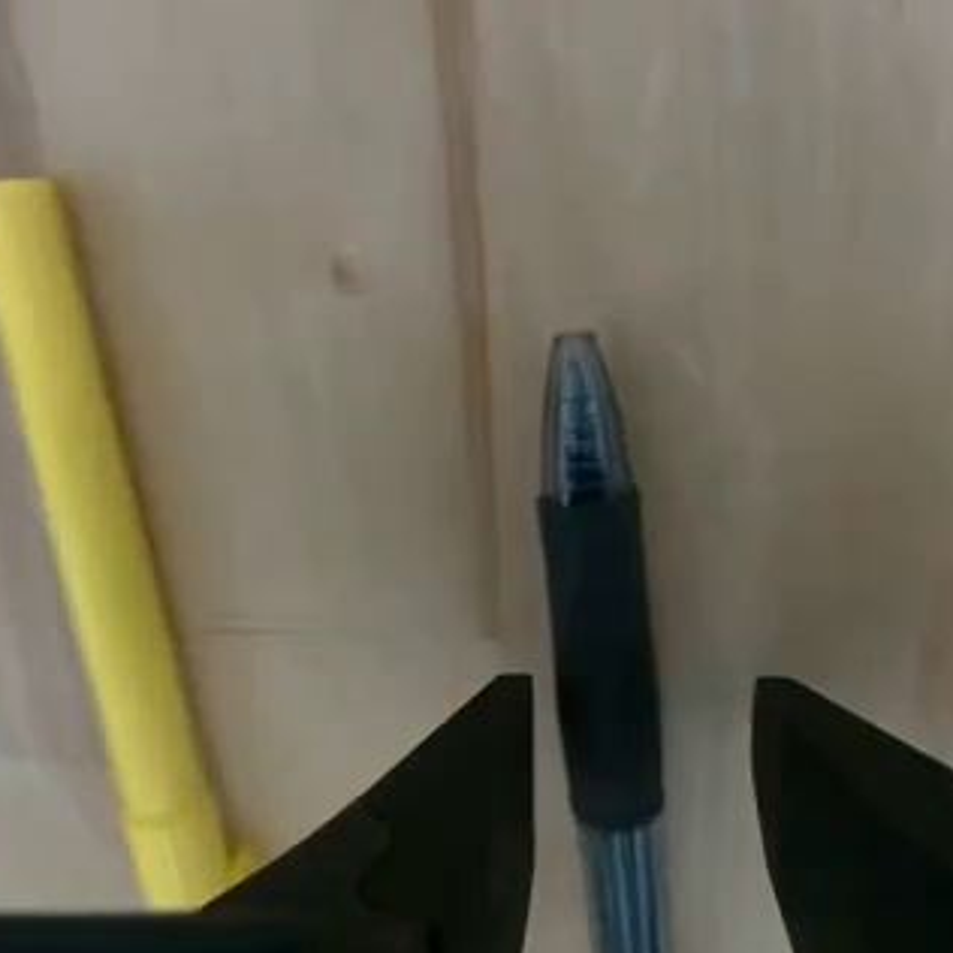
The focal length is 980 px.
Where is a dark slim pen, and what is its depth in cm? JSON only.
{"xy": [589, 499], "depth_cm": 10.1}
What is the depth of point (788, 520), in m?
0.11
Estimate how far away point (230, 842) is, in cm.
13.6
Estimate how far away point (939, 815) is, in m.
0.07
